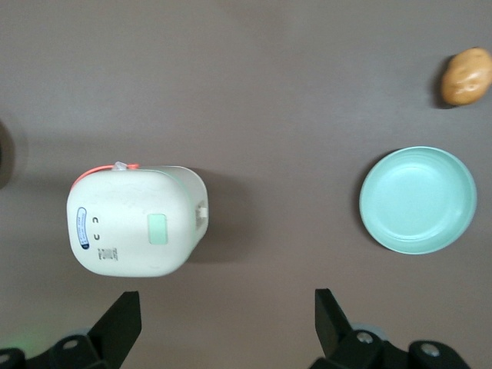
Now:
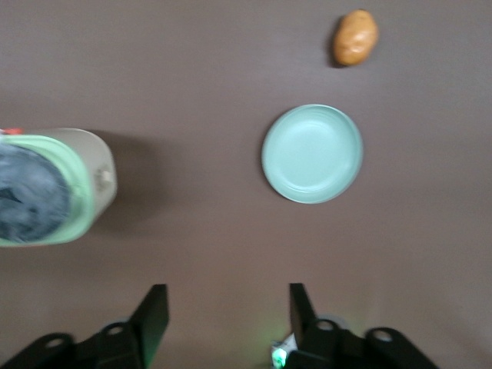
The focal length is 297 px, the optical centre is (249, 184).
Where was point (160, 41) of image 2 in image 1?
[261, 86]
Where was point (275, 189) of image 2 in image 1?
[372, 235]
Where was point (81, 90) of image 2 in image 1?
[186, 131]
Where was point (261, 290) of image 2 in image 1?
hidden
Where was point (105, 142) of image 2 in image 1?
[202, 180]
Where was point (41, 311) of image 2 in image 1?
hidden
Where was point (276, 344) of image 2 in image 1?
out of view
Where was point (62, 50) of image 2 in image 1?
[174, 96]
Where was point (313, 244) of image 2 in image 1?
[413, 302]
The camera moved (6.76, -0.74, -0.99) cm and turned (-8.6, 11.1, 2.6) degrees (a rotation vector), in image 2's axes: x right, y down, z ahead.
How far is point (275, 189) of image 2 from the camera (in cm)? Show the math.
In image 1: (372, 235)
Lens distortion: small
With the camera's turn undone = (372, 235) rotated by (8.6, -11.1, -2.6) degrees = (309, 184)
Parallax in x = 309 - 275 = 34 px
Pixels from centre = 309 - 249 = 60 px
Depth = (focal length * move right - pixels from centre * move ahead) / parallax = (297 * 6.76 - 60 * (-0.99)) / 34 = (2007.72 - (-59.4)) / 34 = 2067.12 / 34 = 60.8 cm
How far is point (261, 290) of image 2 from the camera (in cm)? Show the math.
In image 1: hidden, so can't triangulate
Depth ≈ 68.7 cm
